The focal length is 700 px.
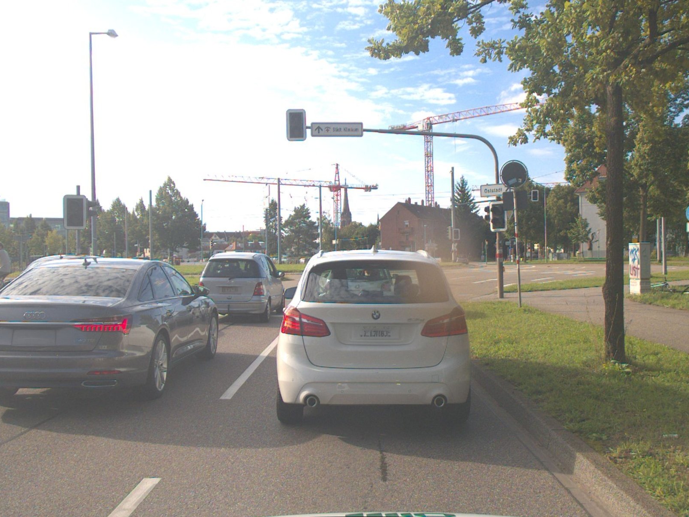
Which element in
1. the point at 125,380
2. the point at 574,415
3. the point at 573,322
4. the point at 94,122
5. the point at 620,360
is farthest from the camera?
the point at 94,122

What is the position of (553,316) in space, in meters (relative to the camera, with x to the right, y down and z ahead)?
(4.41, 1.15, 14.52)

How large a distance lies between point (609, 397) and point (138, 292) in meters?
4.69

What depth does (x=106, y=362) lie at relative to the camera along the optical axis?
6.54m

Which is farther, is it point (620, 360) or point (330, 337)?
point (620, 360)

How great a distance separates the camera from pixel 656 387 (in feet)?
22.6

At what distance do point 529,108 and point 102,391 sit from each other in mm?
6882

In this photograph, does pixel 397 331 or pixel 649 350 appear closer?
pixel 397 331

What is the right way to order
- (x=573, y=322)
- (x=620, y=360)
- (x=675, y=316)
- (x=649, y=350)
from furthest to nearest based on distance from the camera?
(x=675, y=316) → (x=573, y=322) → (x=649, y=350) → (x=620, y=360)

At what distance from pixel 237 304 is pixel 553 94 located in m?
8.42

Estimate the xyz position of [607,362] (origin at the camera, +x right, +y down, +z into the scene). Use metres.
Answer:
(3.05, 1.15, 7.99)

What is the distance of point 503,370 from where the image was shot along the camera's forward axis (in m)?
8.10

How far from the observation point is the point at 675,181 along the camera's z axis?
2914cm

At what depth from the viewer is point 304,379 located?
5796 millimetres

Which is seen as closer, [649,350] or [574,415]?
[574,415]

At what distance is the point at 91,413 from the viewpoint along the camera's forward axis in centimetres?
658

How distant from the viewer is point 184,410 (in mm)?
6930

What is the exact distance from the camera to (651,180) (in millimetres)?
33489

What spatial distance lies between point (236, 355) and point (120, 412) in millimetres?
3977

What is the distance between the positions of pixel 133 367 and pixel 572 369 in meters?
4.85

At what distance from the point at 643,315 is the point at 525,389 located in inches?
334

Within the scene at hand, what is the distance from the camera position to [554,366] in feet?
27.2

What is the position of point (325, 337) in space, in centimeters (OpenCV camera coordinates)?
(-16, 63, 585)
